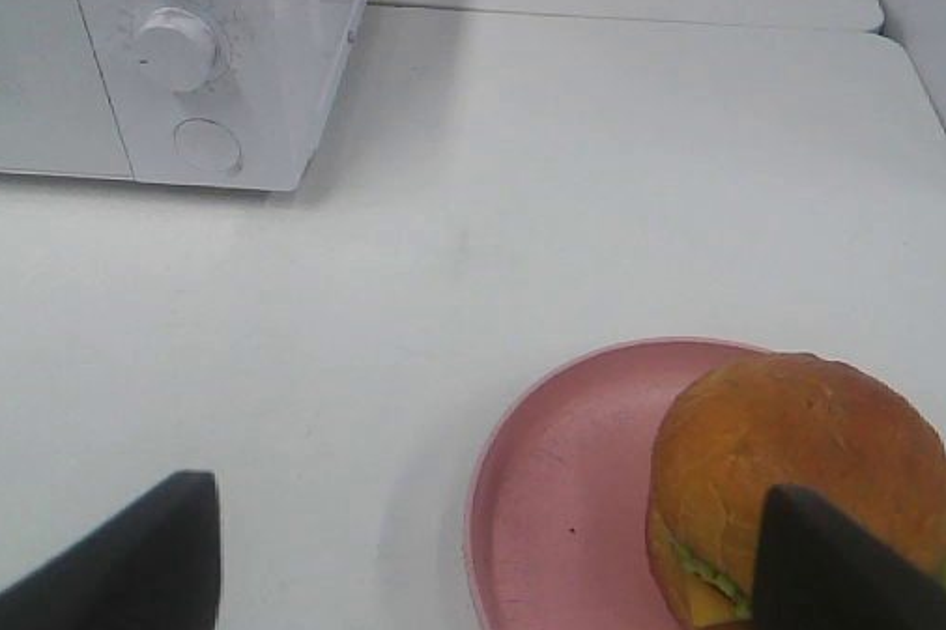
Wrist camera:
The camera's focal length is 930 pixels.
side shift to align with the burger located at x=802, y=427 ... Right by 10.4 centimeters
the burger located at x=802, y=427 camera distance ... 31.0 centimeters
